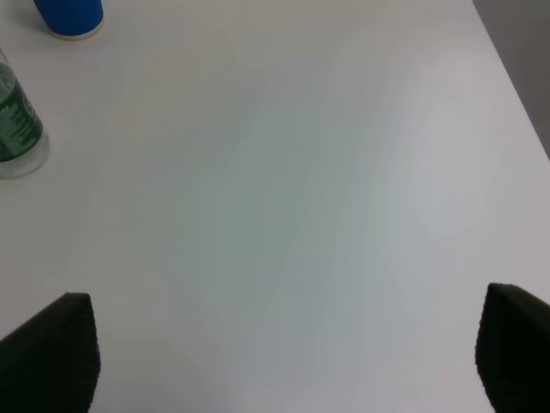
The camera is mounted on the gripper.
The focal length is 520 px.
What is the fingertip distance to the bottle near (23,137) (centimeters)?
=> 34 centimeters
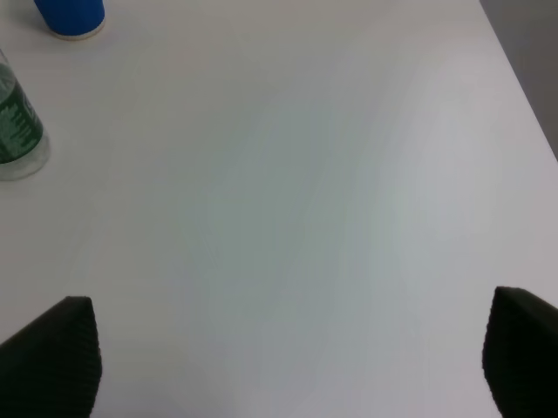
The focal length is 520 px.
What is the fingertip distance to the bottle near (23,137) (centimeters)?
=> 34 centimeters
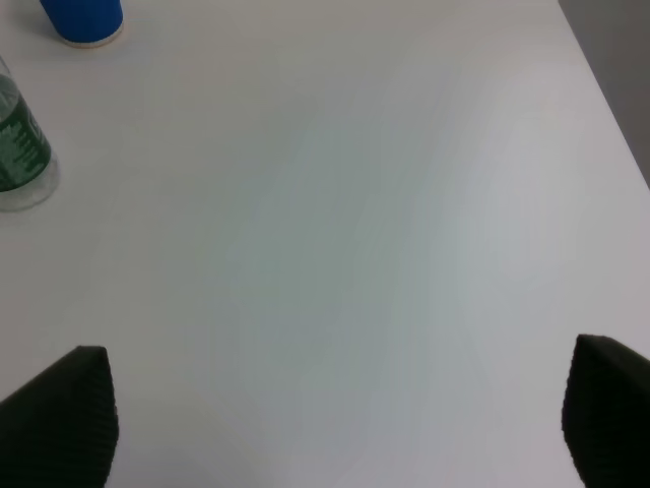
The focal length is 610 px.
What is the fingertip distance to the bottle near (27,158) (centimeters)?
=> 34 centimeters
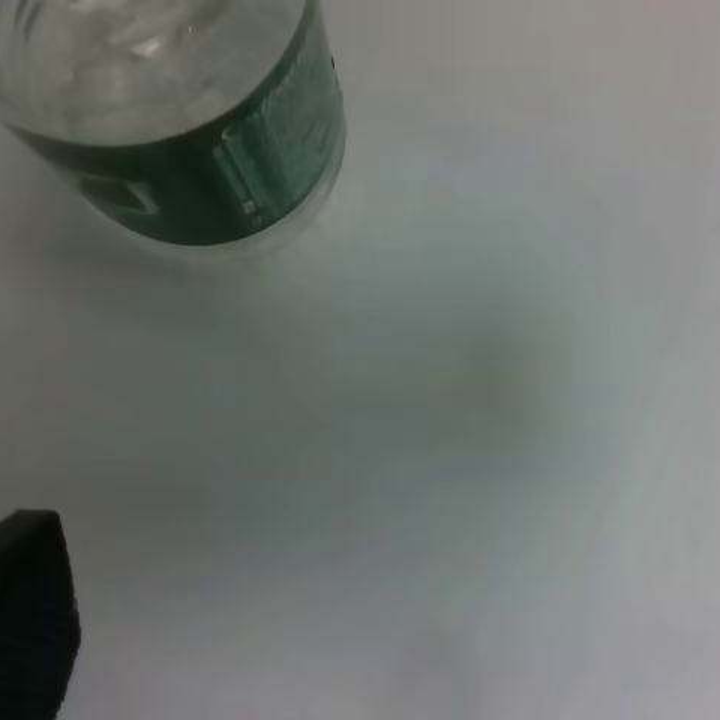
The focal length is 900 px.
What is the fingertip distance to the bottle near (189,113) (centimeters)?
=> 7 centimeters
